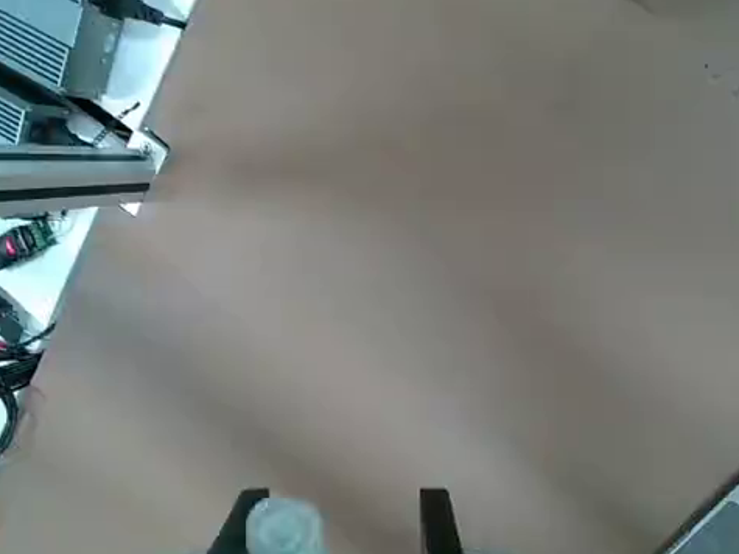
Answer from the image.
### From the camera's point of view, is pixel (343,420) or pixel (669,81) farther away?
Pixel (343,420)

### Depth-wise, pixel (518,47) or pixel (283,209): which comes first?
Pixel (518,47)

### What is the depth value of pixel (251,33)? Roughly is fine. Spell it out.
Fifty-four centimetres

